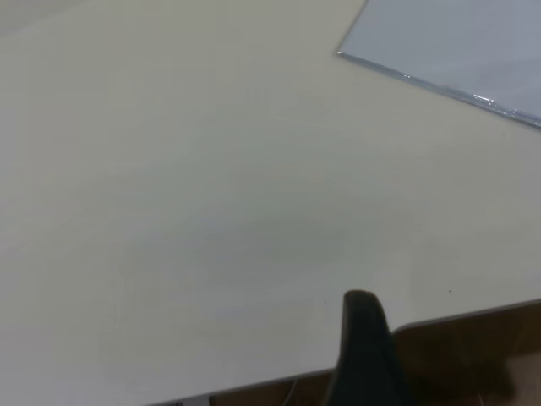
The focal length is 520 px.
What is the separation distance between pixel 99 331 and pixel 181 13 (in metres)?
0.386

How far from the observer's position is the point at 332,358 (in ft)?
0.312

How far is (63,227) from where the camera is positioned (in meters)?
0.519

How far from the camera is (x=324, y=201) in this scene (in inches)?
20.41

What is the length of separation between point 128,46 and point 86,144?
13.6cm

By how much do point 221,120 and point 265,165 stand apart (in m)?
0.074

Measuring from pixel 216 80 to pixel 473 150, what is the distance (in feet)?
0.942

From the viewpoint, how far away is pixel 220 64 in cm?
59.6

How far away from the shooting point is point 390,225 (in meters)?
0.505

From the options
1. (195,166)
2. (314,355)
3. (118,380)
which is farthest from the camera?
(195,166)

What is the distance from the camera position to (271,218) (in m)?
0.513

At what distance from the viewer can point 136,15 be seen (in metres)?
0.635

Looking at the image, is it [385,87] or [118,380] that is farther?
[385,87]

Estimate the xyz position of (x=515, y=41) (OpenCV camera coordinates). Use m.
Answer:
(0.265, -0.186, 0.581)

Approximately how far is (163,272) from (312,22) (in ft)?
1.120

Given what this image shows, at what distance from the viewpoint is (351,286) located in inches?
18.96

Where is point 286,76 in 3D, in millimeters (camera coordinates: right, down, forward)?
(11, -150, 585)

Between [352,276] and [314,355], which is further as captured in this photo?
[352,276]

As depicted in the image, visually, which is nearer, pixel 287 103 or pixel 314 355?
pixel 314 355

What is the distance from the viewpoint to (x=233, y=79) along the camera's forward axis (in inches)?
23.10

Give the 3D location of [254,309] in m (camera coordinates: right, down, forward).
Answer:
(-0.020, 0.093, 0.476)

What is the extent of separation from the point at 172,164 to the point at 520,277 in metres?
0.356

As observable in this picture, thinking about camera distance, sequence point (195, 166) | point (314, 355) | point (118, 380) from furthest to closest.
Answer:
1. point (195, 166)
2. point (118, 380)
3. point (314, 355)
